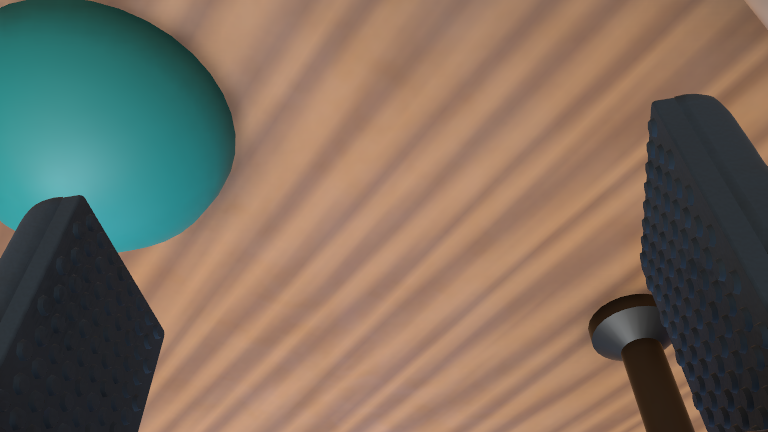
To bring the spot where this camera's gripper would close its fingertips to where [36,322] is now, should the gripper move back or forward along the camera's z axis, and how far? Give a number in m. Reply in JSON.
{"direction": "back", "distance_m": 0.026}

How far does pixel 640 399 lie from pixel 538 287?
0.225 ft

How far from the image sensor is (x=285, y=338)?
0.375m

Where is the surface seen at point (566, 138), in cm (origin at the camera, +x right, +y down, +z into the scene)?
(7.4, -3.2, 29.4)

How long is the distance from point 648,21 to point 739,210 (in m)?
0.188

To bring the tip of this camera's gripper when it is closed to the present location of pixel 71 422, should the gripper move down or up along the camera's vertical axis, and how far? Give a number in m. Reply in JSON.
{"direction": "down", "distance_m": 0.029}

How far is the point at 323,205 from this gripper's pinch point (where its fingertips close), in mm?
186

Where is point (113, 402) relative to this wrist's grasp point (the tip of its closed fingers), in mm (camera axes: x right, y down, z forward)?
(-45, 29, -8)

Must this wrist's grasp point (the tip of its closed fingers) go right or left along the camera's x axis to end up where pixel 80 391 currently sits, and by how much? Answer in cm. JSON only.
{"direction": "left", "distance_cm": 4.6}

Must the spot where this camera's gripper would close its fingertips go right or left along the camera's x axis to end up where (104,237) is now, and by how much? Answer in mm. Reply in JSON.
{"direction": "left", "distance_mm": 48}

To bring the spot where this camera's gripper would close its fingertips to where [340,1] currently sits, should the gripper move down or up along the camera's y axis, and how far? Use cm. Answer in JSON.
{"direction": "up", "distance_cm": 7.8}

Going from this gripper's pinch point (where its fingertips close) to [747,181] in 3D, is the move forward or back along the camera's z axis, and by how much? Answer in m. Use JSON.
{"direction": "back", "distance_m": 0.036}

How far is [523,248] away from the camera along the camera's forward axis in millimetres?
335

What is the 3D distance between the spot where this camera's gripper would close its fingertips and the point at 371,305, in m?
0.232

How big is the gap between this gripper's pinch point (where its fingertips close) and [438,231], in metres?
0.197

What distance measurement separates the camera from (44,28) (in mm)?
241

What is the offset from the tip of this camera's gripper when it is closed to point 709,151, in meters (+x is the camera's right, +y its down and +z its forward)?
(0.047, -0.012, -0.030)

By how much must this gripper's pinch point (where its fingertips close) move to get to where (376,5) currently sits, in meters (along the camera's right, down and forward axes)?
(-0.001, -0.077, 0.123)

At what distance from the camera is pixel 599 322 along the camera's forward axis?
36.1 centimetres

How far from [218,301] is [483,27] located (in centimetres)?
18.6
